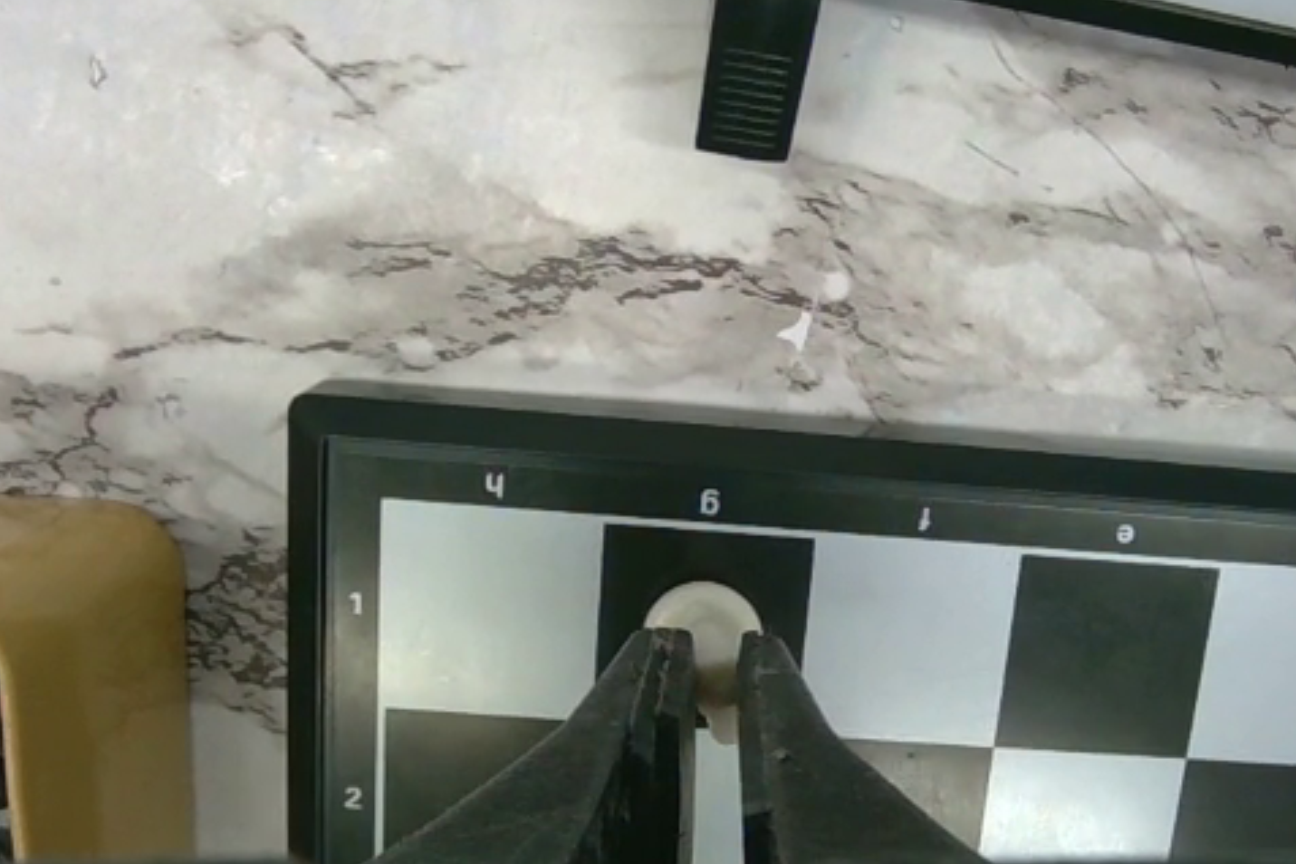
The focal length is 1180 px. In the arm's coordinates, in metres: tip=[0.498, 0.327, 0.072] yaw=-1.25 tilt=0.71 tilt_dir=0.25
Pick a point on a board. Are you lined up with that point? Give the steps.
Board: pixel (1120, 648)
Spot straight below the gripper: (712, 601)
Offset right in the picture ≈ 0.064 m
Offset up in the picture ≈ -0.010 m
Picture right, in the arm's axes = (cos(yaw), sin(yaw)) = (cos(-1.25), sin(-1.25)) = (0.315, -0.949)
Picture up, in the arm's axes = (-sin(yaw), cos(yaw)) = (0.949, 0.315)
Move = offset right × picture right + offset up × picture up = 0.064 × (0.315, -0.949) + (-0.010) × (0.949, 0.315) = (0.011, -0.064) m
Target = tip + move = (0.498, 0.327) + (0.011, -0.064) = (0.509, 0.263) m
Distance to move = √(0.011² + (-0.064)²) = 0.065 m
Lined up (within 0.02 m)? 0.065 ≥ 0.02, so no
